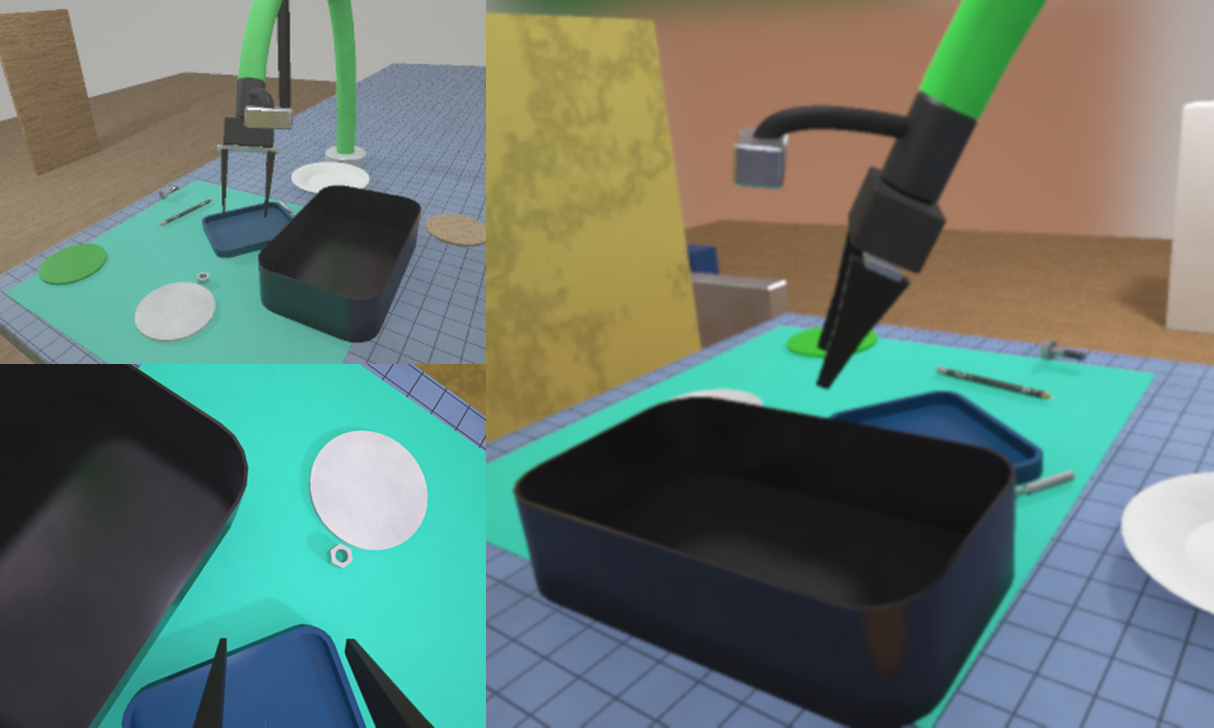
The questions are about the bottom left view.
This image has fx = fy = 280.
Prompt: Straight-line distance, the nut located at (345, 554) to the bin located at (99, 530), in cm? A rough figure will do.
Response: roughly 18 cm

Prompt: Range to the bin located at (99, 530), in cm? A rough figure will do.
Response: roughly 20 cm

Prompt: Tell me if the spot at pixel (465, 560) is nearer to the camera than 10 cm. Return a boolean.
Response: false

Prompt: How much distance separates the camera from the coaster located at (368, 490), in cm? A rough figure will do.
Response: roughly 22 cm

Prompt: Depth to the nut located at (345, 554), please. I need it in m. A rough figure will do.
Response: roughly 0.21 m

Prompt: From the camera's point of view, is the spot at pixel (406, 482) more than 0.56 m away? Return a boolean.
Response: false

